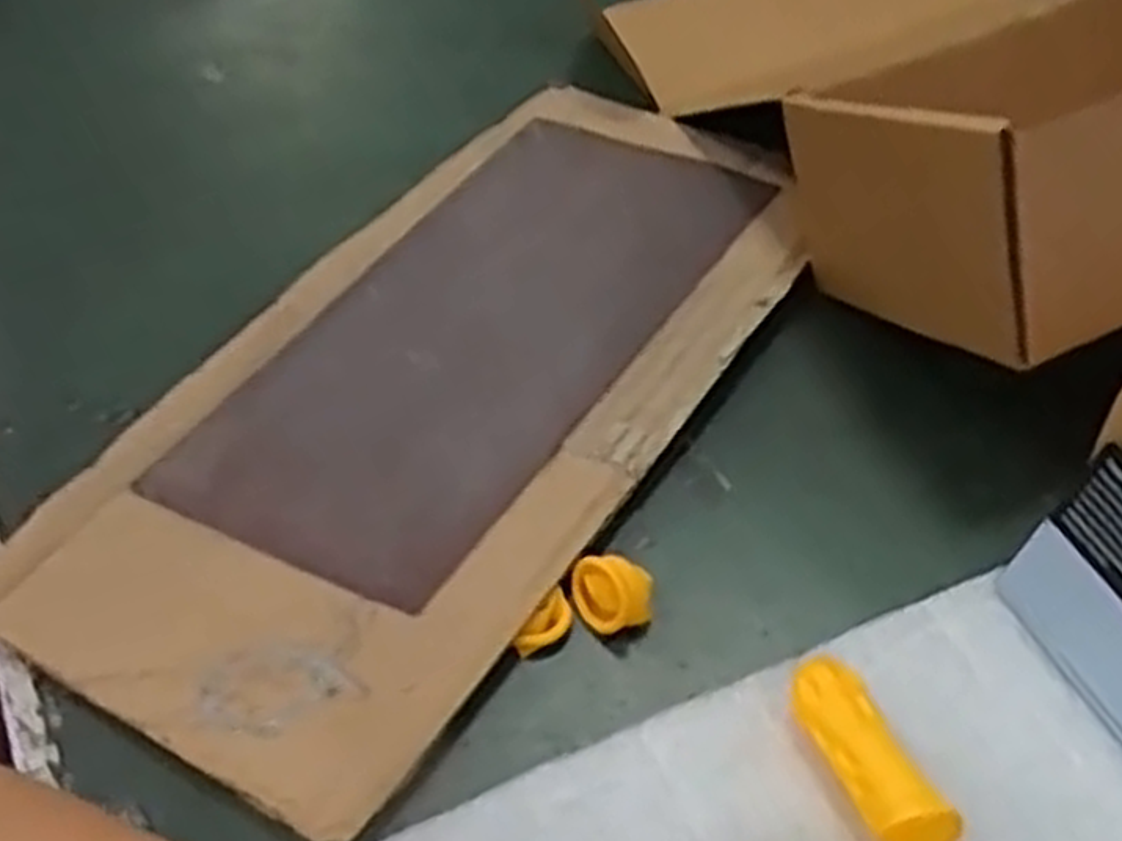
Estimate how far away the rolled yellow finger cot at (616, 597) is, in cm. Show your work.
Edges: (609, 553), (609, 640)
Actual size ≈ 2.3 cm
Apparent size = 640 - 553 = 87 px
Focal length ≈ 1230 px
Distance from the camera = focal length · actual size / apparent size = 1230 · 2.3 / 87 = 32.5 cm
